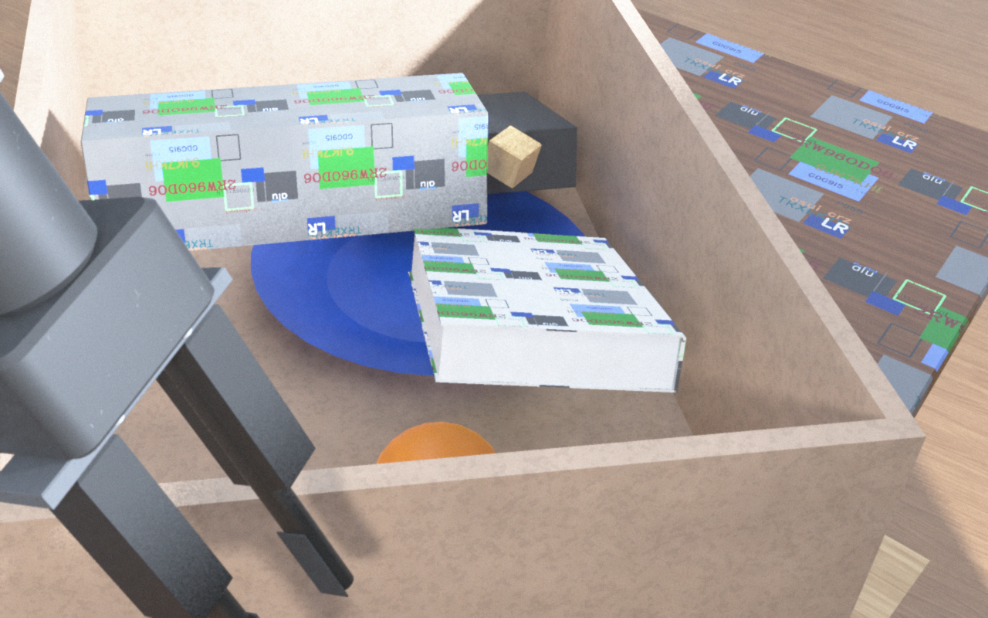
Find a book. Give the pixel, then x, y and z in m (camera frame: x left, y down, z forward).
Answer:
[539,313], at (-0.022, 0.002, 0.605)

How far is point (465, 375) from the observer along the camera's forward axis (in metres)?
0.589

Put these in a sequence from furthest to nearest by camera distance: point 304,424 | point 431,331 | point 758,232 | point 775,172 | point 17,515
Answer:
point 775,172, point 304,424, point 758,232, point 431,331, point 17,515

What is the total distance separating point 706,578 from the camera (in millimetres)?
576

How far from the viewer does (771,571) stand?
584 mm

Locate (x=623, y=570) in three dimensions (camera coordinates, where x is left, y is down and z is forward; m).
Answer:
(-0.058, 0.117, 0.559)

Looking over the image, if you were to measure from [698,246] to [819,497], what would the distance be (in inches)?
9.11

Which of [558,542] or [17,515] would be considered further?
[558,542]

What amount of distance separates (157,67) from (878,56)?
2277 millimetres

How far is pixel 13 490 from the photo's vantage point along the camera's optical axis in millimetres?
332

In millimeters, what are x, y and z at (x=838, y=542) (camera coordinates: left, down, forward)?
(-160, 109, 581)

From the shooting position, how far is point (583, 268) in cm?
68.8

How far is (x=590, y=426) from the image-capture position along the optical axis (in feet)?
2.545

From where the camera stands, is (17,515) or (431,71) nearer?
(17,515)

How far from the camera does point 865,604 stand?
2.257ft

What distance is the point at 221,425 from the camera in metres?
0.391

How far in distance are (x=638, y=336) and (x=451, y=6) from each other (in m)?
0.503

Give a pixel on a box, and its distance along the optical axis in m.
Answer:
(296, 157), 0.693 m

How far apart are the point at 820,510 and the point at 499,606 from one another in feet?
0.496
